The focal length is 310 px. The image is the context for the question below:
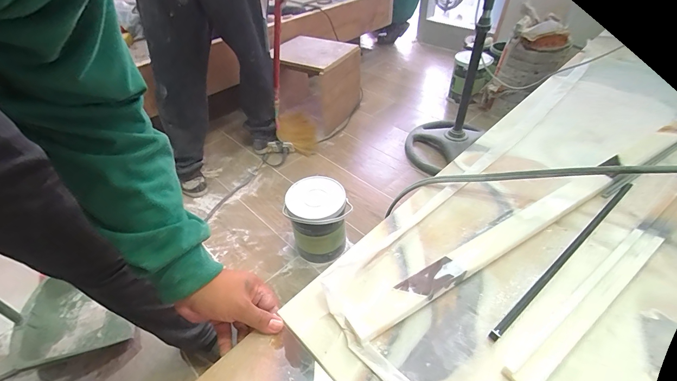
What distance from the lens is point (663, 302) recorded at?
39.4cm

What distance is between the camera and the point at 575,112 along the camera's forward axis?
2.199 feet

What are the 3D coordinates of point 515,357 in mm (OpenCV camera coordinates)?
(199, 188, 354)

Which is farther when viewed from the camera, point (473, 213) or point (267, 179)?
point (267, 179)

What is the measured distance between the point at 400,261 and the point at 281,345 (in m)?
0.20

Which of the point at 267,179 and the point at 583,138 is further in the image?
the point at 267,179

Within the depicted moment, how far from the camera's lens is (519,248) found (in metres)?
0.46

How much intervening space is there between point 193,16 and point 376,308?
3.226ft

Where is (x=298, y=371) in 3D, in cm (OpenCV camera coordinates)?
(-4.6, 20.7, 36.0)

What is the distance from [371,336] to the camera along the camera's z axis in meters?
0.37

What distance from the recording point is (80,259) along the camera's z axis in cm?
49.0

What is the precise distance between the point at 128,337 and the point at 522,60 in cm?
166.9

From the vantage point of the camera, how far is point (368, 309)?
391 millimetres

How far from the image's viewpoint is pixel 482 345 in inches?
14.52

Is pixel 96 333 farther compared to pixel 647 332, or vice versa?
pixel 96 333

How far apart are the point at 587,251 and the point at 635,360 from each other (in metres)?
0.15

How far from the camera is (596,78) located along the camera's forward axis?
82.8 centimetres

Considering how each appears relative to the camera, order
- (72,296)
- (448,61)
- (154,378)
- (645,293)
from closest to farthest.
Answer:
1. (645,293)
2. (154,378)
3. (72,296)
4. (448,61)

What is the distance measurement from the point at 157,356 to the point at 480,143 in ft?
3.04

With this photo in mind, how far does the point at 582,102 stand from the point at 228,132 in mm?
1382

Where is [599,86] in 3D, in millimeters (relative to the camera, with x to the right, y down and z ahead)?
(667, -267, 804)

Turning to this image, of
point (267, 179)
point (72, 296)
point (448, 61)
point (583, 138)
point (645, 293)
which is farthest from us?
point (448, 61)

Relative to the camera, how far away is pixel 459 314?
0.40 meters
